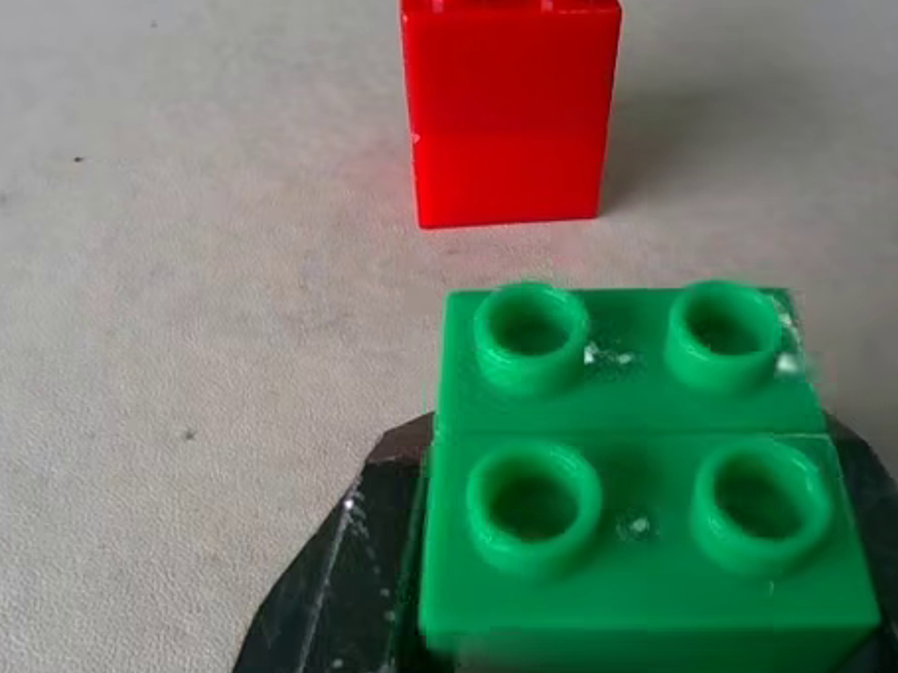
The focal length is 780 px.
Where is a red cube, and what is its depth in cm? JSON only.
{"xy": [510, 6], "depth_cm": 11.1}
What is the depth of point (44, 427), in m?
0.108
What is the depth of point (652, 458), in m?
0.068
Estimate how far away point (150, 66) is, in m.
0.168
